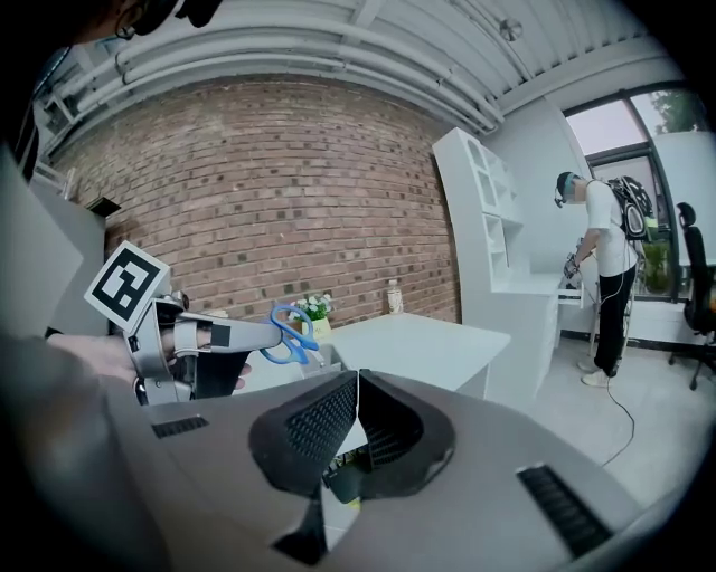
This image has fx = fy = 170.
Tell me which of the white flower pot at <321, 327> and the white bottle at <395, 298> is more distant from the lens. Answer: white bottle
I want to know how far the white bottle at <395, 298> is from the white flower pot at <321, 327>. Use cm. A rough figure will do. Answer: 40
